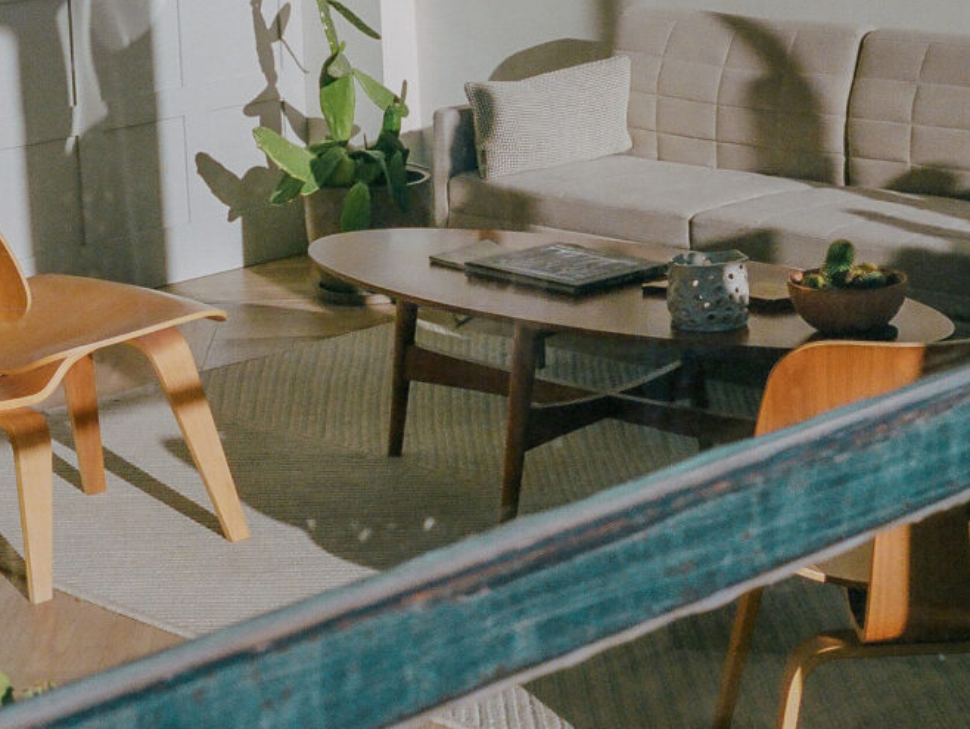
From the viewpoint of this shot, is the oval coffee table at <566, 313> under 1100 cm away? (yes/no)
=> Yes.
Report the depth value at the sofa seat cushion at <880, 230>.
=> About 442 cm.
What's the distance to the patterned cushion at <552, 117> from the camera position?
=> About 488 cm.
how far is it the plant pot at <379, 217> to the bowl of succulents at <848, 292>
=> About 107 cm.
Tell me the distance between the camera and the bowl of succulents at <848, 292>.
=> About 417 cm.
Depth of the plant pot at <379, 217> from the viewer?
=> About 482 cm.
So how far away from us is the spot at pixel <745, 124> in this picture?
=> About 477 cm.
